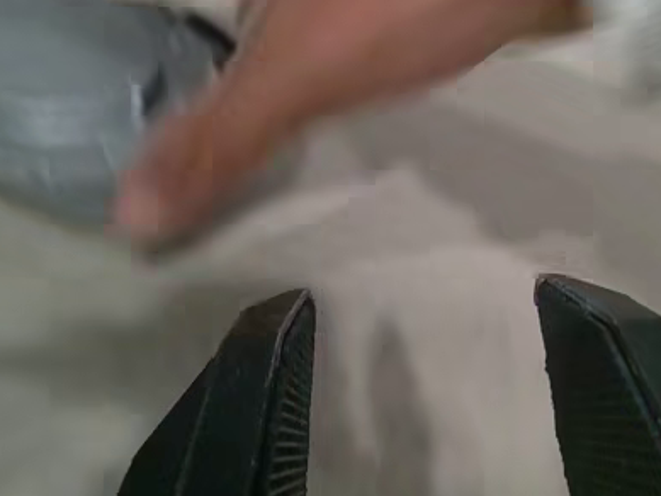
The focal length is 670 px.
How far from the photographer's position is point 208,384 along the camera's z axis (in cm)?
7.4

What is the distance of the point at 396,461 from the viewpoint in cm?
16.4

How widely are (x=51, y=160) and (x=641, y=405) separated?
141 mm

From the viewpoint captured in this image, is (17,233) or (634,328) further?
(17,233)

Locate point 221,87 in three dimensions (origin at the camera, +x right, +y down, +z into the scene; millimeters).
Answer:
(-22, -33, 138)

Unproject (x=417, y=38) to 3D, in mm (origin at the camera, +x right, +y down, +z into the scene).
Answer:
(17, -41, 131)

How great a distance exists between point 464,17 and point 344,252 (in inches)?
3.57

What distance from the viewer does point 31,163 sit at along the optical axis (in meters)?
0.16

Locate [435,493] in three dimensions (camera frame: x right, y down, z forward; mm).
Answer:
(26, 60, 161)

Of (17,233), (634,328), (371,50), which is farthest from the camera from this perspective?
(17,233)

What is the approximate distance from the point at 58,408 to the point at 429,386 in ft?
0.30

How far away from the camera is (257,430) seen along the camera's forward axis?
68mm

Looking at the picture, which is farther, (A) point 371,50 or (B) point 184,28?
(B) point 184,28

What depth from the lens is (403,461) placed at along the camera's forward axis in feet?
0.54

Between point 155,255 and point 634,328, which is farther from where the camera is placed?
point 155,255

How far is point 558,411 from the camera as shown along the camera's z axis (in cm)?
9.2

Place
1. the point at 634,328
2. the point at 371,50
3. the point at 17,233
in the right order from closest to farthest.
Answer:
the point at 634,328
the point at 371,50
the point at 17,233

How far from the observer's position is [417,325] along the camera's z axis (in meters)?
0.19

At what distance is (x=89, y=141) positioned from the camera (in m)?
0.16

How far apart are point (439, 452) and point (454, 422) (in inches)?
0.40

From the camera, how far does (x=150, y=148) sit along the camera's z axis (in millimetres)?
142
